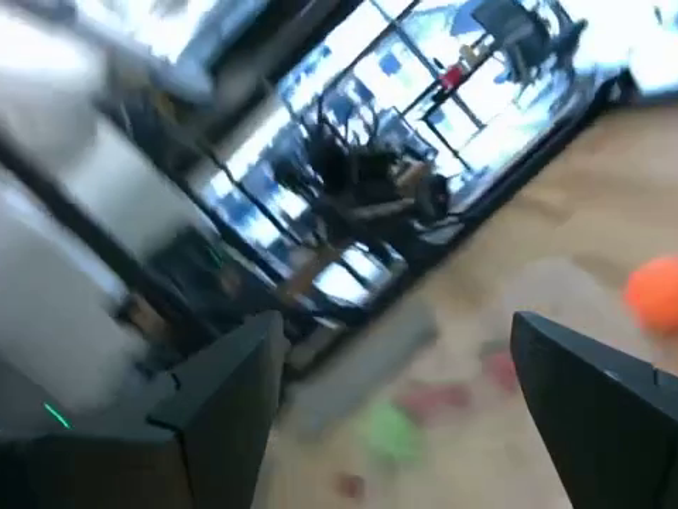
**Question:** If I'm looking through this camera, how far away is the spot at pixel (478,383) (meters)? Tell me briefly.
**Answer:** The spot at pixel (478,383) sits 0.43 m from the camera.

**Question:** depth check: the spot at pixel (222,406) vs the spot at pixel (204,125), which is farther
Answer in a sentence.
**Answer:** Comparing how far the spot at pixel (222,406) and the spot at pixel (204,125) are from the camera, the farther is the spot at pixel (204,125).

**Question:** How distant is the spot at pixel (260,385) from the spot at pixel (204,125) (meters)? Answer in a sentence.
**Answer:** distance from the spot at pixel (204,125) to the spot at pixel (260,385) is roughly 3.29 m

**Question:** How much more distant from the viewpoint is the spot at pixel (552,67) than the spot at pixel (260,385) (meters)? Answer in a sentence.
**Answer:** The spot at pixel (552,67) sits deeper in the scene than the spot at pixel (260,385), by 3.06 m.

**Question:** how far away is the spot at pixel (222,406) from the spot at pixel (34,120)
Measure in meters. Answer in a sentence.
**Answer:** Measured point to point, the spot at pixel (34,120) and the spot at pixel (222,406) are 3.47 m apart.

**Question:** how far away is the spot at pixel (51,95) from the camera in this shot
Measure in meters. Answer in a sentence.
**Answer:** The camera is separated from the spot at pixel (51,95) by 2.88 m.

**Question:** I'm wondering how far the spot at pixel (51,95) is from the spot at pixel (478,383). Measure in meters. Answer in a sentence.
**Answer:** The straight-line distance between the spot at pixel (478,383) and the spot at pixel (51,95) is 3.28 m.

